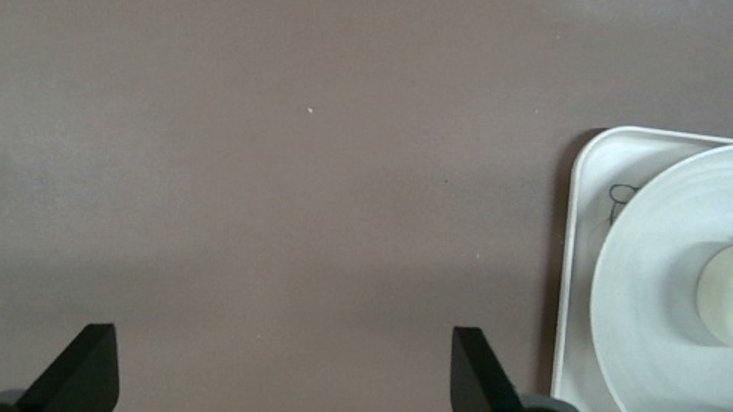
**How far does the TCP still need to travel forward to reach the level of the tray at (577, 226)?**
Around 19.3cm to go.

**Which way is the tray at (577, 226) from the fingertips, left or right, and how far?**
Around 17.0cm right.

